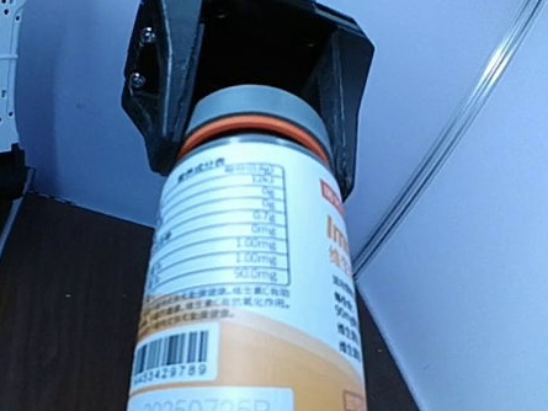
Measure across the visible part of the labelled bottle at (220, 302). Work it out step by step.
Physical size ≈ 4.5 cm
Endpoints: (144, 302), (355, 302)
Apparent size = 355 − 144 = 211 px
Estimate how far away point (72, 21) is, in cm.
54.9
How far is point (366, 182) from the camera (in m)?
0.838
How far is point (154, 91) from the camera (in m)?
0.160
